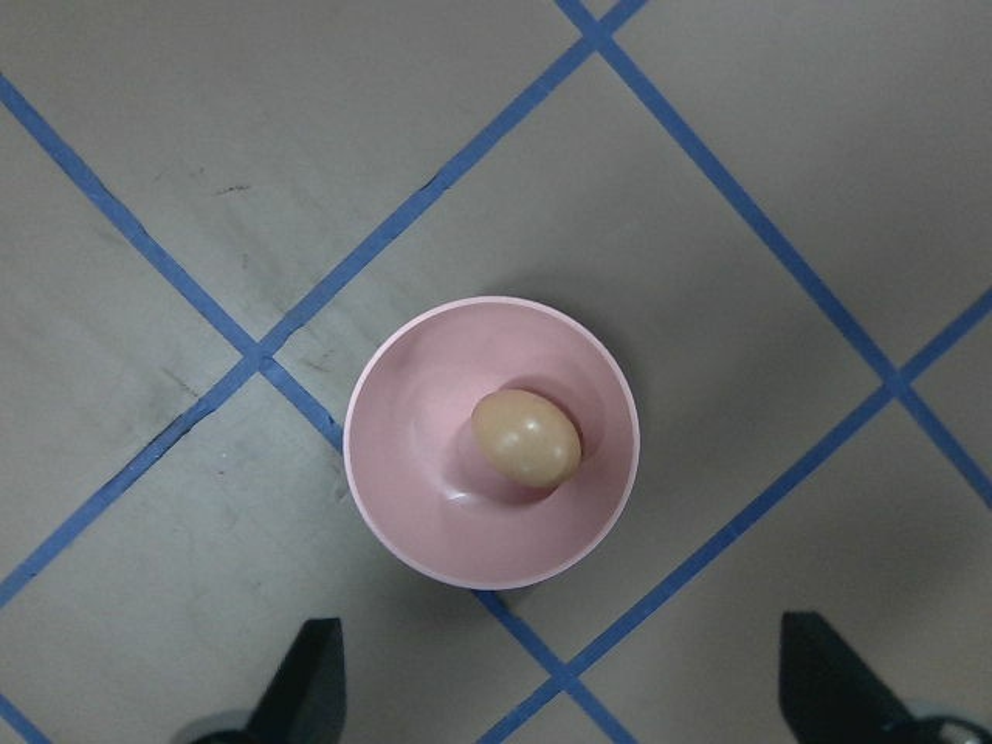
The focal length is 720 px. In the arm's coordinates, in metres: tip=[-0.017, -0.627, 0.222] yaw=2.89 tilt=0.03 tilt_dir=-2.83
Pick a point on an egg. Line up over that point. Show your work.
Egg: at (529, 440)
Going straight down, the gripper lands at: (516, 457)
Error right in the image ≈ 0.005 m
Error up in the image ≈ 0.008 m
Image right, in the arm's axes = (cos(yaw), sin(yaw)) = (cos(2.89), sin(2.89)) = (-0.969, 0.249)
Image up, in the arm's axes = (-sin(yaw), cos(yaw)) = (-0.249, -0.969)
Move = error right × image right + error up × image up = 0.005 × (-0.969, 0.249) + 0.008 × (-0.249, -0.969) = (-0.007, -0.007) m
Goal = tip + move = (-0.017, -0.627) + (-0.007, -0.007) = (-0.024, -0.634) m
Length of the move = √((-0.007)² + (-0.007)²) = 0.010 m
Lined up to begin with (within 0.02 m)? 0.010 < 0.02, so yes
